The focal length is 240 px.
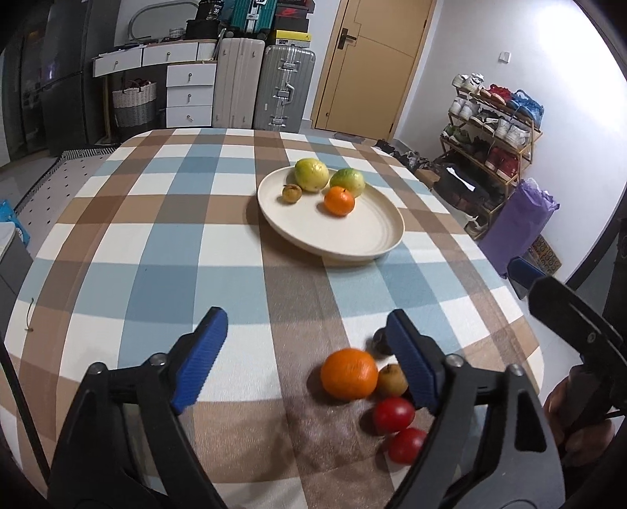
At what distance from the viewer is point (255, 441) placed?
12.2 cm

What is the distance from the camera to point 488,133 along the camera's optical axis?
41.79 inches

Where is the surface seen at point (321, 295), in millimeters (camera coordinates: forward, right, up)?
(230, 14, -48)

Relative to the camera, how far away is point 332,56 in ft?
5.530

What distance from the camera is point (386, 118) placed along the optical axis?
224.9 centimetres

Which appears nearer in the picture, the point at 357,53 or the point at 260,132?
the point at 260,132

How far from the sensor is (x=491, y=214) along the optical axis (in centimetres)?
117.4

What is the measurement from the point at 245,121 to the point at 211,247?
1.627m

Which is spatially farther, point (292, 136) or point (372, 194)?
point (292, 136)

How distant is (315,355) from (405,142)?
2679 millimetres

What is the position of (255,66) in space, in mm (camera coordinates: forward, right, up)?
(1262, -341, 1199)

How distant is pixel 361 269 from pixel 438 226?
0.728 feet

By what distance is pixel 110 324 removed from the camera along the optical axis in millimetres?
150

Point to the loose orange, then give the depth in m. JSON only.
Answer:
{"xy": [349, 374], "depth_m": 0.145}

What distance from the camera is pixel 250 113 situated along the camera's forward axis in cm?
151.4

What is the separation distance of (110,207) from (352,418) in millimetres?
374

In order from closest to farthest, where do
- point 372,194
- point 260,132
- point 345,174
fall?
point 345,174 < point 372,194 < point 260,132

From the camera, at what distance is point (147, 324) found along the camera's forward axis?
0.164m
